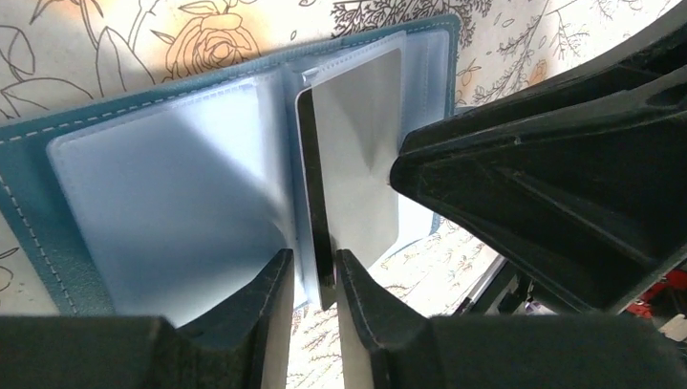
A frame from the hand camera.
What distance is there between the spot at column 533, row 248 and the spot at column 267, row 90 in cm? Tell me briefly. My estimate is 9.8 centimeters.
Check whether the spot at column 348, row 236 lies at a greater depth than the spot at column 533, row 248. yes
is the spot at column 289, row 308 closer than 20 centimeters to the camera yes
